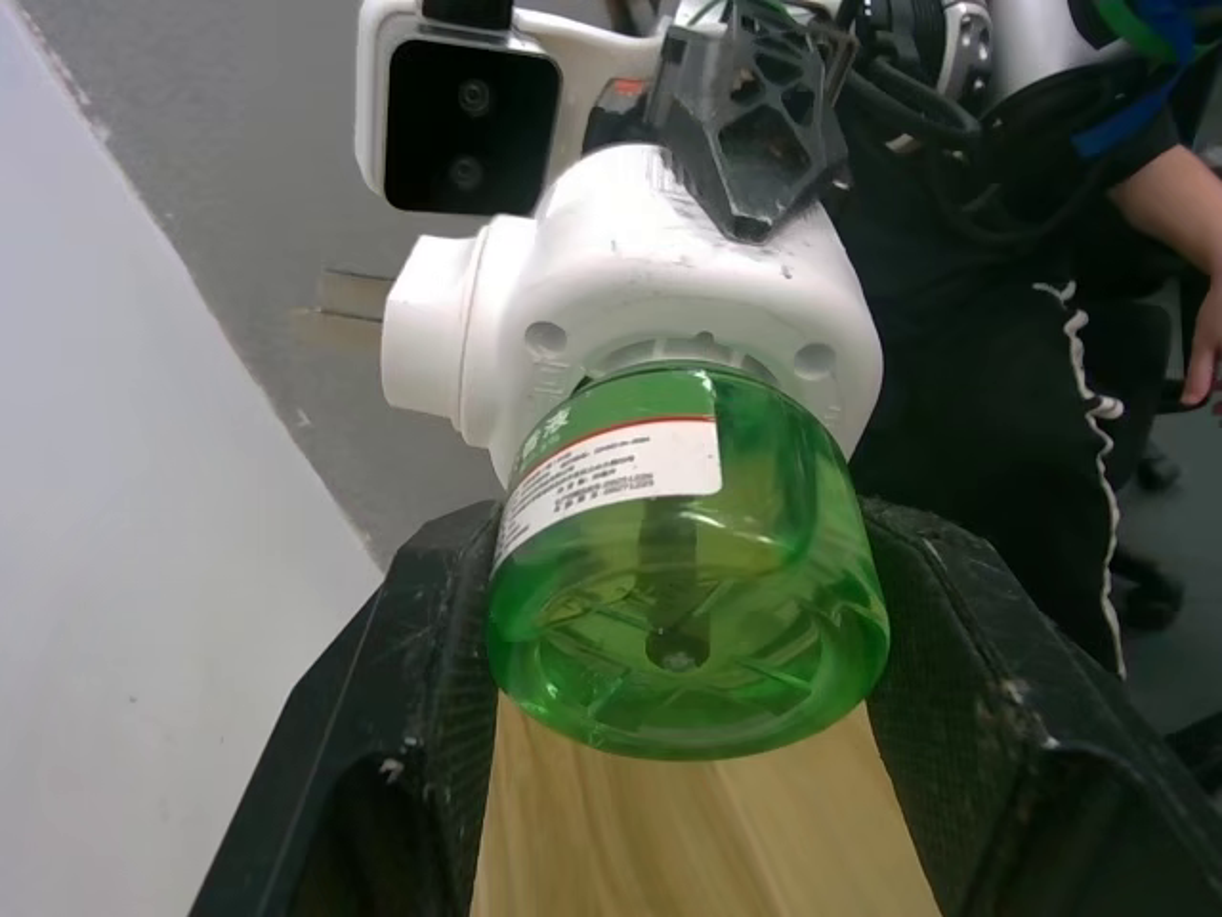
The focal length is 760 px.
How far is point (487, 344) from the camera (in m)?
0.10
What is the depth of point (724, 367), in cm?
8.7
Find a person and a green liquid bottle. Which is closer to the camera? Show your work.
Person: at (1146, 287), depth ~ 88.0 cm
Green liquid bottle: at (688, 572), depth ~ 6.9 cm
Depths: 6.9 < 88.0
Closer to the camera: green liquid bottle
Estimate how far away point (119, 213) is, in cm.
45.4
